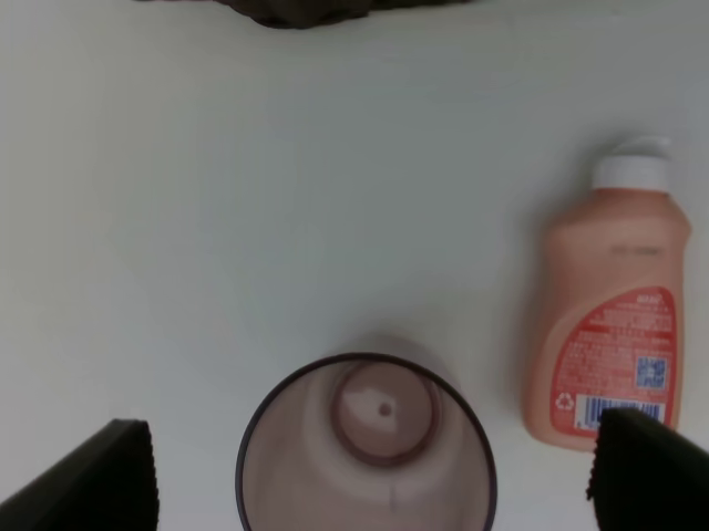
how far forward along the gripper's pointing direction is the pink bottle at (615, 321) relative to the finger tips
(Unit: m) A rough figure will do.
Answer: 0.11 meters
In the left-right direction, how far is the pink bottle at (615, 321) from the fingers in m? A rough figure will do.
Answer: 0.09 meters to the right
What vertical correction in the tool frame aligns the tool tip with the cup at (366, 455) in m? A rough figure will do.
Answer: 0.10 meters down
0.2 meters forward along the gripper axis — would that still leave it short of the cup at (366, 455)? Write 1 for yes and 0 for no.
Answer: 0
